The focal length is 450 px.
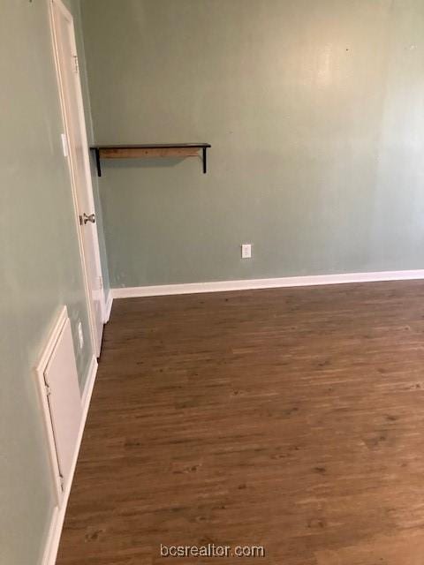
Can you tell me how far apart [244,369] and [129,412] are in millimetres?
758

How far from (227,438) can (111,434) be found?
0.58 metres

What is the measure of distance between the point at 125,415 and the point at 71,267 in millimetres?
829

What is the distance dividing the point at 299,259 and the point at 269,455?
2212 millimetres

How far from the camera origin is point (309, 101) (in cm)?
358

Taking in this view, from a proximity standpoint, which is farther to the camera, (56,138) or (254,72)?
(254,72)

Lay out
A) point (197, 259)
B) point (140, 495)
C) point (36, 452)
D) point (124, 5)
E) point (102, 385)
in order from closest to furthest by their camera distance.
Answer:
1. point (36, 452)
2. point (140, 495)
3. point (102, 385)
4. point (124, 5)
5. point (197, 259)

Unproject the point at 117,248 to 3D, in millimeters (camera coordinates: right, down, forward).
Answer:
(-780, -282, 3758)

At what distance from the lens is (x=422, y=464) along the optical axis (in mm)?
2055

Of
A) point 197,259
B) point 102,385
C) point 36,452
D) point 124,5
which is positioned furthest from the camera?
point 197,259

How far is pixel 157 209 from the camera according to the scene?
3.69m

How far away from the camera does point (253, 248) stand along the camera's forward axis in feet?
12.8

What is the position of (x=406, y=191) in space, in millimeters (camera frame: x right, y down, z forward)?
(1693, -795, 3939)

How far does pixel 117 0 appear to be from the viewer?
320 cm

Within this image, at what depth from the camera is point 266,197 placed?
3779 mm

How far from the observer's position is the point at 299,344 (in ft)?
10.1

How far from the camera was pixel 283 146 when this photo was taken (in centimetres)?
367

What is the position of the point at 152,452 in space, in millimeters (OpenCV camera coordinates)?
(-281, 803, 2139)

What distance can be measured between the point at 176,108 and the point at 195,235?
1005mm

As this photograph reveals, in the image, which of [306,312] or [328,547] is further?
[306,312]

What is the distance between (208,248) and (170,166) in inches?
29.2

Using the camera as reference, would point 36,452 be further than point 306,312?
No

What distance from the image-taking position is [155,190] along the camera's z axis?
3.64 metres
